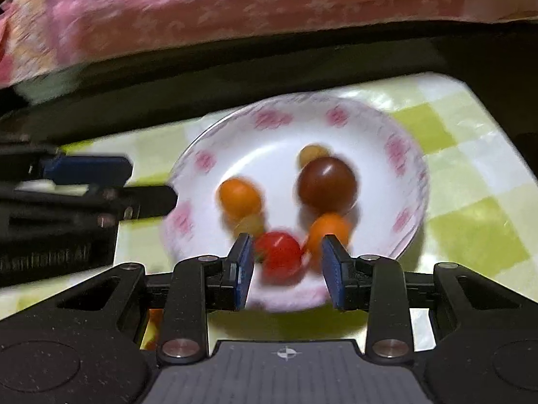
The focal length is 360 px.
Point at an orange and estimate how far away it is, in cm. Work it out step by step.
Pixel: (239, 198)
Endpoints: (221, 205), (257, 190)
Size in the image = √((257 − 221)² + (205 − 190)²) = 39 px
Physical size ≈ 2.7 cm
Distance = focal length × physical size ÷ size in the image = 360 × 2.7 ÷ 39 = 24.9 cm
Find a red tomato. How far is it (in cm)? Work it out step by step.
Pixel: (279, 250)
Endpoints: (271, 231), (288, 279)
Size in the image = √((288 − 271)² + (279 − 231)²) = 51 px
Physical size ≈ 2.9 cm
Distance = focal length × physical size ÷ size in the image = 360 × 2.9 ÷ 51 = 20.5 cm
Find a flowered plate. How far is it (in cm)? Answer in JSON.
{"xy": [255, 143], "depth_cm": 29.7}
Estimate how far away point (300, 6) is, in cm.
30.3
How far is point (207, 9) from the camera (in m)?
0.298
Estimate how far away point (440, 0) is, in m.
0.295
